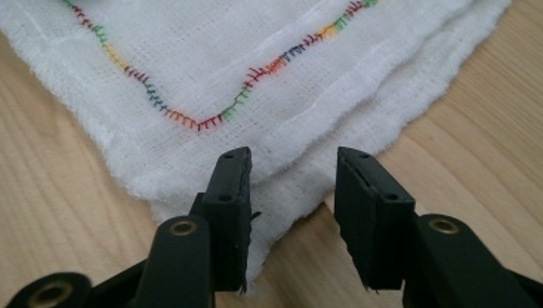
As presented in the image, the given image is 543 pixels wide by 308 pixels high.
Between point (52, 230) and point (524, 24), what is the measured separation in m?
0.23

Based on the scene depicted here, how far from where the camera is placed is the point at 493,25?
6.22 inches

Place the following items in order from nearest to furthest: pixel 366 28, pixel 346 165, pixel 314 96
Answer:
pixel 346 165, pixel 314 96, pixel 366 28

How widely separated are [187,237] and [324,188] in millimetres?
50

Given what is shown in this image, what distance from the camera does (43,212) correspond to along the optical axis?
10.3cm

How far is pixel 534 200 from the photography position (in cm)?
12.4

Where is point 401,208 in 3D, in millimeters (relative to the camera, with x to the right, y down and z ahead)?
(27, 11, 68)

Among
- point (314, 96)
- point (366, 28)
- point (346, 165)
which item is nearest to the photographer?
point (346, 165)

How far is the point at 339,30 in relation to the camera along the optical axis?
0.454 ft

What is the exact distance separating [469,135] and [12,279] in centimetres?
17.0

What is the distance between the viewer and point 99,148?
102mm

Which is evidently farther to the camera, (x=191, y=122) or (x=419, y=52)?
(x=419, y=52)

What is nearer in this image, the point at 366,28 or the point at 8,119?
the point at 8,119

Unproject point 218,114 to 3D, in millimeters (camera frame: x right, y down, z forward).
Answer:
(-17, -12, 102)

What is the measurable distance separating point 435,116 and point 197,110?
0.321ft

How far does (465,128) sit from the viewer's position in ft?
0.44

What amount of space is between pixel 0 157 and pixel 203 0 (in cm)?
9.2

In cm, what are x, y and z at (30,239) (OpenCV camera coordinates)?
(-7.6, 2.7, 9.9)

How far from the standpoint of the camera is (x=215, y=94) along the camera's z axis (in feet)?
0.34

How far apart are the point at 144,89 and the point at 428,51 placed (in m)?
0.12

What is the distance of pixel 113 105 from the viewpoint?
9.9 cm

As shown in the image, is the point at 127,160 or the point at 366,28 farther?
the point at 366,28

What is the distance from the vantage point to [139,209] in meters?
0.10
